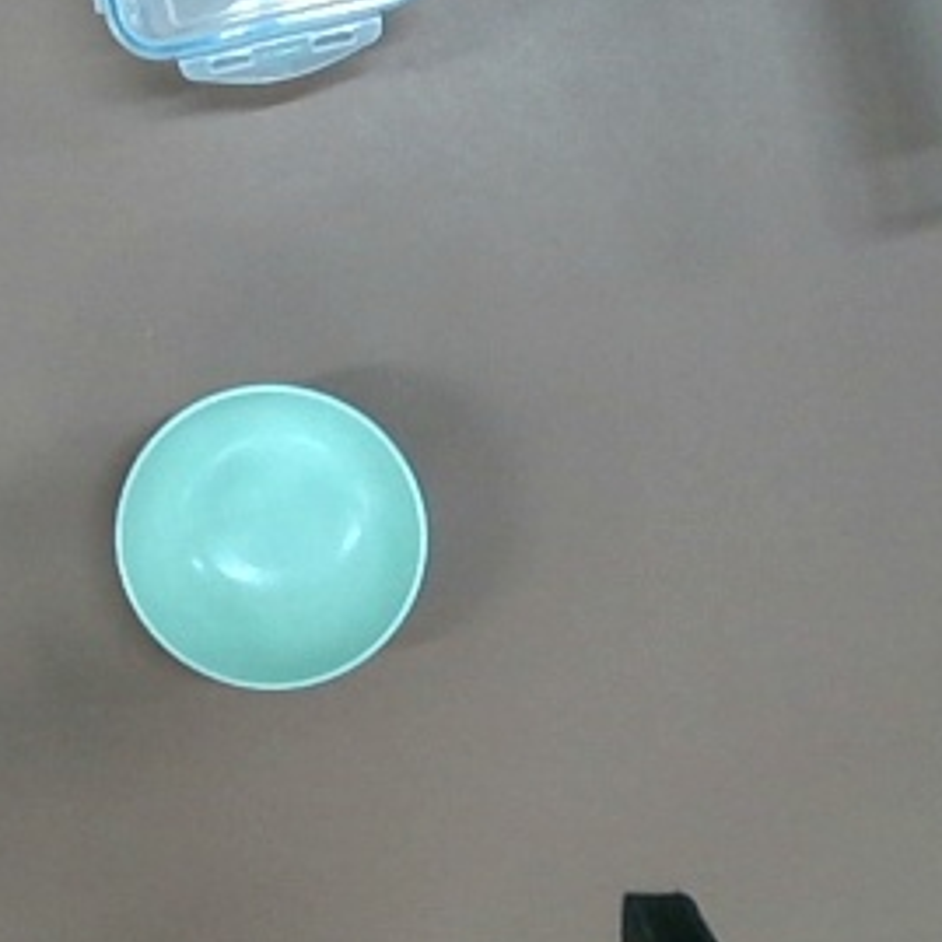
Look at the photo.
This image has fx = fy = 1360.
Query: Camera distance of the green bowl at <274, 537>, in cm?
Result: 60.9 cm
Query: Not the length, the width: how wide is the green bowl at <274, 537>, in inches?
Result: 5.4 in
